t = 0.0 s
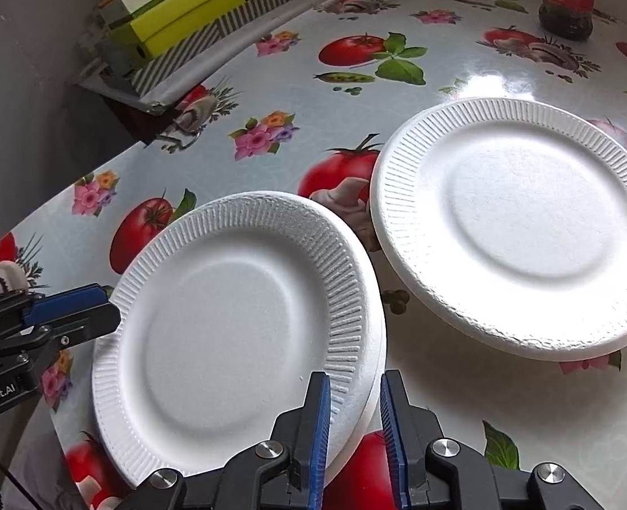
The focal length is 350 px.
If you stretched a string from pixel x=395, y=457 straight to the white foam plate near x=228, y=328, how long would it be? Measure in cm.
11.7 cm.
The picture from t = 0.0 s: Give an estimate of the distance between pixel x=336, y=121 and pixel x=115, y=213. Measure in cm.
20.4 cm.
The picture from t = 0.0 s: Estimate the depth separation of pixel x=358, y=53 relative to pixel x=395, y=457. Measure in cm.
21.5 cm.
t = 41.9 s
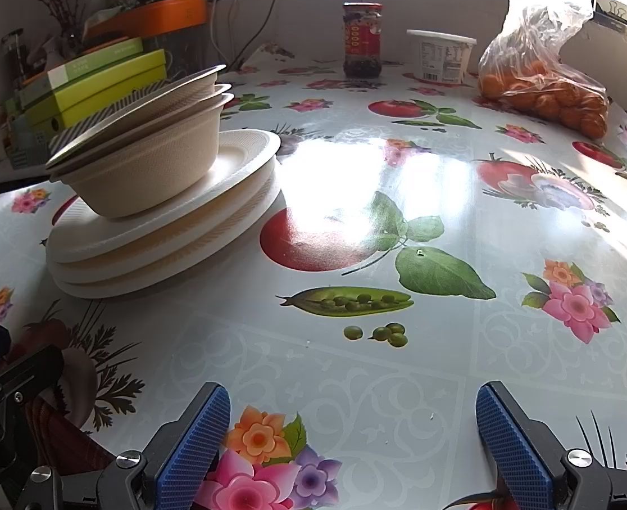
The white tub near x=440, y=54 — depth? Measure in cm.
45.8 cm.
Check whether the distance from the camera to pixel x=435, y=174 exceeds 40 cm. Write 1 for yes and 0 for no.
0
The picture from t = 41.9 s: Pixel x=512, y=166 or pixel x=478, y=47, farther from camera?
Pixel x=478, y=47.
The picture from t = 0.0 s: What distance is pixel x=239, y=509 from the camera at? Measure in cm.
5.3 cm.
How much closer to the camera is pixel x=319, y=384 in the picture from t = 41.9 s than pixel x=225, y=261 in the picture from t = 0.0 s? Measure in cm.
6.9 cm.
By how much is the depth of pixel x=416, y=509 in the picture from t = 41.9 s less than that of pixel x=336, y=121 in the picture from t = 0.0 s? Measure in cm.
15.8 cm.
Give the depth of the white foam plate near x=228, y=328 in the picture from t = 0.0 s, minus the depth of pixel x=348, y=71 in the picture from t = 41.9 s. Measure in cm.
-36.5 cm.
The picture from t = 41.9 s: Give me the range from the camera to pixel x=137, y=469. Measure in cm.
6.3 cm.
